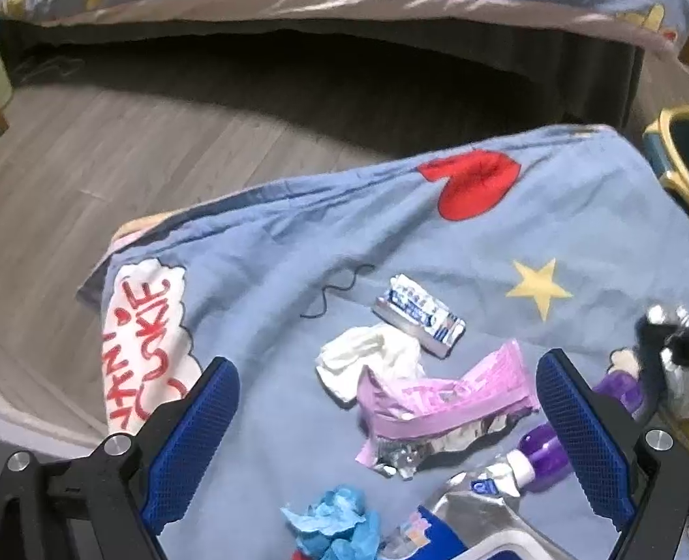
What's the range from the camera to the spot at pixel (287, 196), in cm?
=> About 29.8 cm from the camera.
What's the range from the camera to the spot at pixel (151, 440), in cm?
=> Its depth is about 7.9 cm.
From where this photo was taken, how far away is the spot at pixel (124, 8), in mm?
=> That's 649 mm.
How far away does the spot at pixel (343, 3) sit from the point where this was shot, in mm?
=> Maybe 500 mm.
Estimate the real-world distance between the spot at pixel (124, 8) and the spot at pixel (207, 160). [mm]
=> It comes to 468 mm.
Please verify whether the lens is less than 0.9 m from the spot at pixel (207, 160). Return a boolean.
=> true
